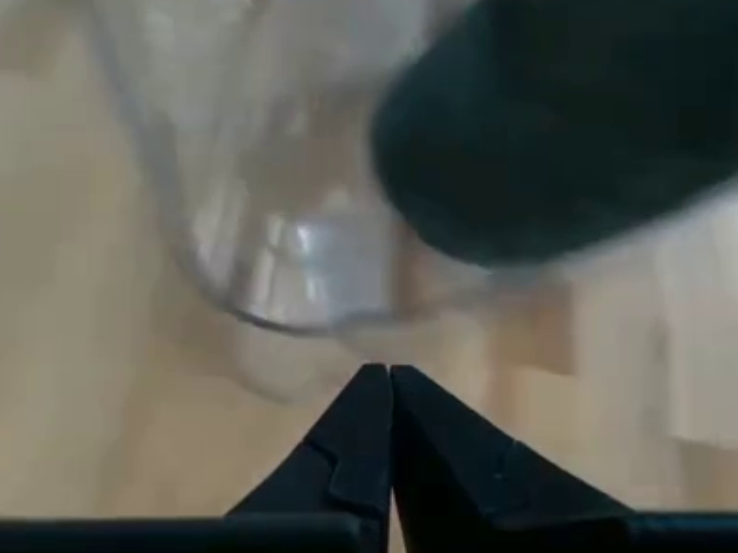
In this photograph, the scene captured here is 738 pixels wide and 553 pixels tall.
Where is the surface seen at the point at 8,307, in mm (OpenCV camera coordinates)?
(-143, 12, 234)

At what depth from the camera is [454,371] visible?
0.258 metres

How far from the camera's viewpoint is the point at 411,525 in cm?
8.8

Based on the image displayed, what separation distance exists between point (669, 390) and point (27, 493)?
262mm

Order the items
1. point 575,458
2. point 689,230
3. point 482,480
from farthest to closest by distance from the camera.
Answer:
point 689,230, point 575,458, point 482,480

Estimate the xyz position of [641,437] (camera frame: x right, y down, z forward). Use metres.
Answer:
(0.114, 0.068, 0.261)

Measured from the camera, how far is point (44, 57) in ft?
0.954

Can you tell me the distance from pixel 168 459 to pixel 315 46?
0.729 feet

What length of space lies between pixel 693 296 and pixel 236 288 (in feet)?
0.704

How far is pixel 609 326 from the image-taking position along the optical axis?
0.924ft

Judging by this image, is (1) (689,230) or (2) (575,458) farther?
(1) (689,230)

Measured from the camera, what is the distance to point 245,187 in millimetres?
279

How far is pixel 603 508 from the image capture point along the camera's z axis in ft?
0.201

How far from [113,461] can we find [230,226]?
0.108 m

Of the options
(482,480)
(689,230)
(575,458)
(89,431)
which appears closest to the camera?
(482,480)

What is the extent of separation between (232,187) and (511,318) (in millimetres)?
139

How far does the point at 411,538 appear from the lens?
0.291 ft

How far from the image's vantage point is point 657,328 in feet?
0.940

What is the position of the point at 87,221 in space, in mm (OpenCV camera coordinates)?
(-121, -24, 257)

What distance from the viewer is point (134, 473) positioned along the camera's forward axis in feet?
0.712

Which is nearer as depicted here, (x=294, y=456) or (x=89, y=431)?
(x=294, y=456)

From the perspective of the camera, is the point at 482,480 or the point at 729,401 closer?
the point at 482,480
